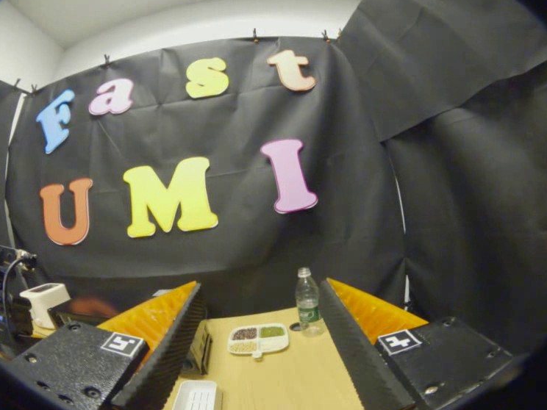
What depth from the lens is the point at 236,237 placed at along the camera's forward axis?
81.2 centimetres

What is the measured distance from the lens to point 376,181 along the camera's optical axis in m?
0.86

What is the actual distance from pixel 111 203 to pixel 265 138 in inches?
26.42

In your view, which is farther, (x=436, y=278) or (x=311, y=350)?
(x=436, y=278)

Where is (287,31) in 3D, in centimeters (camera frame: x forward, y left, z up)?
(101.4, -10.4, 112.7)

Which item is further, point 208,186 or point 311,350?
point 208,186

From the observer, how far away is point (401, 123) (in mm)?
722

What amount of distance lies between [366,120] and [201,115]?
686 mm

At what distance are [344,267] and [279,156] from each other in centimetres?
53.6

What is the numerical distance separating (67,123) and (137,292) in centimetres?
91.2

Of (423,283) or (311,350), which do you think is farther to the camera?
(423,283)

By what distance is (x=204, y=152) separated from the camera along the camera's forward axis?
0.85m

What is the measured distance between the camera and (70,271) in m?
0.68

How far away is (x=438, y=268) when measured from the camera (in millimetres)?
654

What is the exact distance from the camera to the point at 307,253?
33.36 inches

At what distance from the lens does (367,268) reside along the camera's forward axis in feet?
2.76

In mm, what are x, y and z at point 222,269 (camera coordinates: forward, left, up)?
(793, 176, -259)
